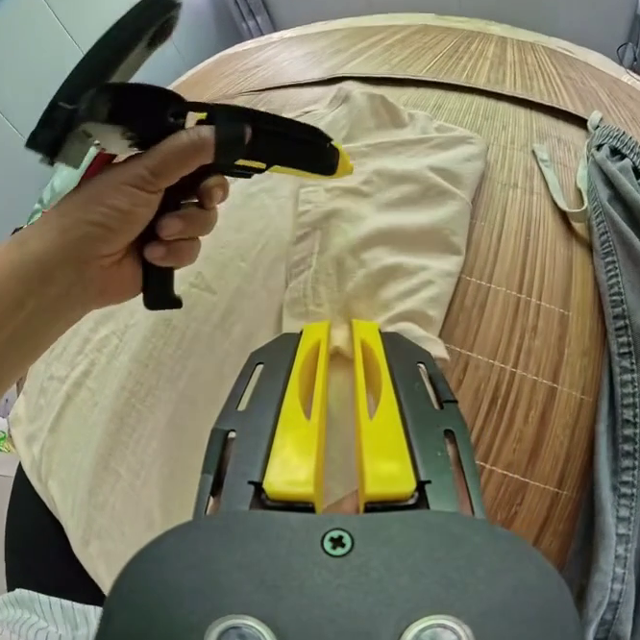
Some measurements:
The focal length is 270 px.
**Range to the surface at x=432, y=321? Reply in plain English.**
Around 6.5 inches.

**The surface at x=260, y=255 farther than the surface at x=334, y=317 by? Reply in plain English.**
It's 2.2 inches deeper.

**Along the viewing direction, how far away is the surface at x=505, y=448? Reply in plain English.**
Close to 5.2 inches.

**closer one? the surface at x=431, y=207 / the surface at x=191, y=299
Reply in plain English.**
It looks like the surface at x=431, y=207 is nearer.

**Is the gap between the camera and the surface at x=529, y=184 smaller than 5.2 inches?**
No.

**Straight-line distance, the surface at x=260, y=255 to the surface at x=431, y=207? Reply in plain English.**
Around 6.1 inches, point to point.

